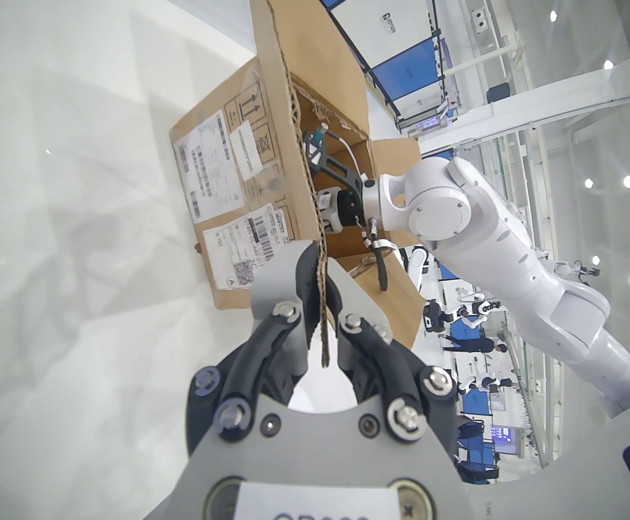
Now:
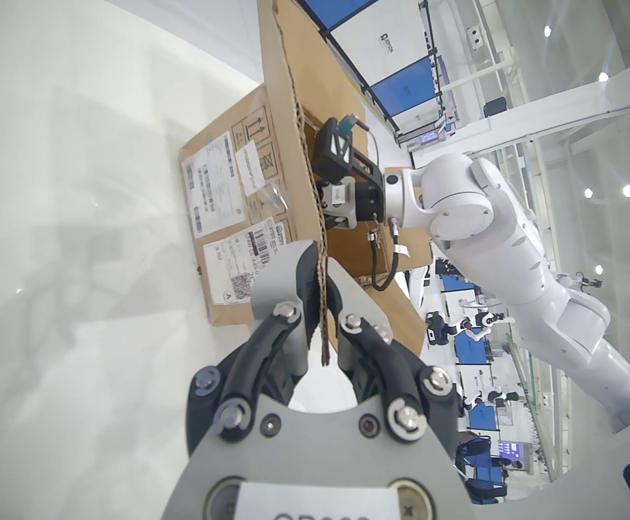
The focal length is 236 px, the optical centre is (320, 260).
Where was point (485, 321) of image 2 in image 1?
[481, 309]
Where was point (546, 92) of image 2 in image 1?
[549, 79]
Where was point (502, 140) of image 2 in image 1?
[504, 127]
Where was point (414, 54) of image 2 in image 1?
[416, 36]
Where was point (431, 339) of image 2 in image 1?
[428, 326]
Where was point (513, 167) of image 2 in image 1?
[514, 155]
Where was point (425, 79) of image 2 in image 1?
[428, 62]
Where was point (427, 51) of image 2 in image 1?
[431, 33]
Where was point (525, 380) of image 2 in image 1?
[519, 367]
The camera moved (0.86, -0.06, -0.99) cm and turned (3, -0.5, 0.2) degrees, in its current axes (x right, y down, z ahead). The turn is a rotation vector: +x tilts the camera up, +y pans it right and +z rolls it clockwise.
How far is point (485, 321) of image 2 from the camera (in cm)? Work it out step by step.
Same point in image 1: (481, 309)
Lens distortion: small
With the camera's turn undone = (481, 309) rotated by (-3, 0.5, -0.2) degrees = (486, 322)
Disparity in x = 486 - 485 = 1 px, too small to triangulate
Depth ≈ 449.0 cm
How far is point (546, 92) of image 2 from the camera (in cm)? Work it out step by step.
Same point in image 1: (549, 79)
Lens distortion: too large to triangulate
Depth ≈ 490.9 cm
